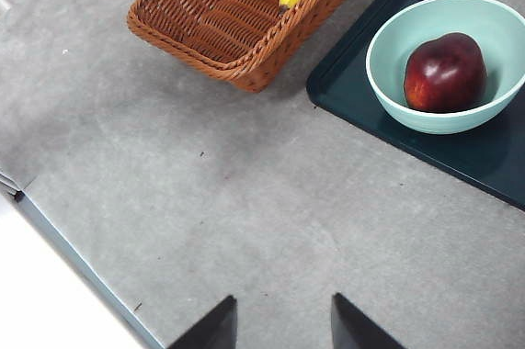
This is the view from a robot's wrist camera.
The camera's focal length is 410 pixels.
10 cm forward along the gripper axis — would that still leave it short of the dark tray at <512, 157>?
yes
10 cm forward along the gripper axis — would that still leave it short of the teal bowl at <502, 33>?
yes
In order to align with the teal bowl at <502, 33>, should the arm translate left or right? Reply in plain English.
To grasp the teal bowl at <502, 33>, the jaws have to slide right.
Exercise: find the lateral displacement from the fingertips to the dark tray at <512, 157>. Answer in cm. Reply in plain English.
Measured sideways from the fingers, the position of the dark tray at <512, 157> is 17.8 cm to the right.
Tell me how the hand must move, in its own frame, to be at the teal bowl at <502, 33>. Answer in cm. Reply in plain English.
Measured from the fingertips in the tool frame, the teal bowl at <502, 33> lies 17.2 cm to the right, 8.3 cm up and 24.9 cm forward.
